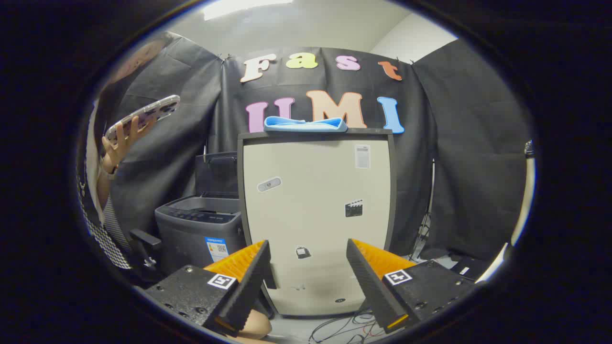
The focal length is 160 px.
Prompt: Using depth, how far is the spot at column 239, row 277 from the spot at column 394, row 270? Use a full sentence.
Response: The direct distance between the spot at column 239, row 277 and the spot at column 394, row 270 works out to 10.4 cm.

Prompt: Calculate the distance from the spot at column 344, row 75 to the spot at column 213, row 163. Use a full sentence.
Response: Going straight from the spot at column 344, row 75 to the spot at column 213, row 163 covers 94.3 cm.

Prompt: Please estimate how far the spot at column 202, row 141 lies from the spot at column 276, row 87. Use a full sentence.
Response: A string stretched from the spot at column 202, row 141 to the spot at column 276, row 87 would measure 56.1 cm.

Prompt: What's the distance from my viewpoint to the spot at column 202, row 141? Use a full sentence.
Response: The distance between the lens and the spot at column 202, row 141 is 73.0 cm.

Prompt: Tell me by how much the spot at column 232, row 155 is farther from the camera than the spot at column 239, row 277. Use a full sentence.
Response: The extra depth of the spot at column 232, row 155 over the spot at column 239, row 277 is 53.3 cm.

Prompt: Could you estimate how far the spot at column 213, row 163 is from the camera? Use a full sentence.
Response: The camera's distance to the spot at column 213, row 163 comes out to 60.5 cm.

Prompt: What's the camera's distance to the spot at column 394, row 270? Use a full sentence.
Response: From where the picture was taken, the spot at column 394, row 270 is about 7.8 cm away.

